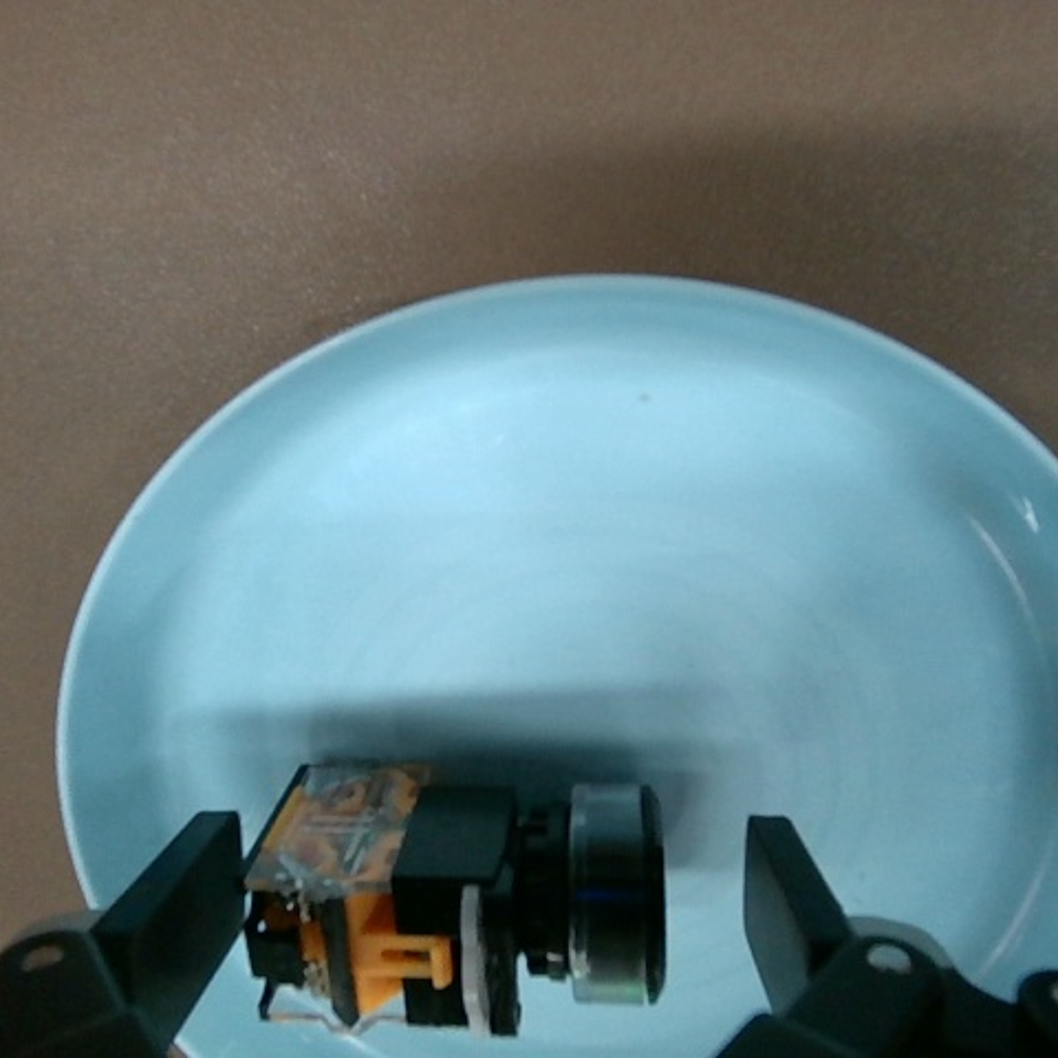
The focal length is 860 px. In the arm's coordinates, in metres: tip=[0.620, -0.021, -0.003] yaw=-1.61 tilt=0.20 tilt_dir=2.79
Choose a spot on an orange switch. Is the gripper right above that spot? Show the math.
Orange switch: at (441, 895)
Spot straight below the gripper: (493, 861)
Error right in the image ≈ -0.003 m
Error up in the image ≈ 0.018 m (measured in the arm's xy plane; from this camera angle, the point appears below the landing spot)
Image right, in the arm's axes = (cos(yaw), sin(yaw)) = (cos(-1.61), sin(-1.61)) = (-0.039, -0.999)
Image up, in the arm's axes = (-sin(yaw), cos(yaw)) = (0.999, -0.039)
Move = error right · image right + error up · image up = -0.003 · (-0.039, -0.999) + 0.018 · (0.999, -0.039) = (0.018, 0.002) m
Goal = tip + move = (0.620, -0.021) + (0.018, 0.002) = (0.638, -0.019) m
Length of the move = √(0.018² + 0.002²) = 0.018 m
Lined up (within 0.02 m)? 0.018 < 0.02, so yes
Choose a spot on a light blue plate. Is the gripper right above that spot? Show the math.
Light blue plate: at (717, 554)
Spot straight below the gripper: (493, 861)
Error right in the image ≈ 0.040 m
Error up in the image ≈ 0.063 m
Image right, in the arm's axes = (cos(yaw), sin(yaw)) = (cos(-1.61), sin(-1.61)) = (-0.039, -0.999)
Image up, in the arm's axes = (-sin(yaw), cos(yaw)) = (0.999, -0.039)
Move = error right · image right + error up · image up = 0.040 · (-0.039, -0.999) + 0.063 · (0.999, -0.039) = (0.061, -0.042) m
Goal = tip + move = (0.620, -0.021) + (0.061, -0.042) = (0.681, -0.063) m
Length of the move = √(0.061² + (-0.042)²) = 0.074 m
Lined up (within 0.02 m)? 0.074 ≥ 0.02, so no
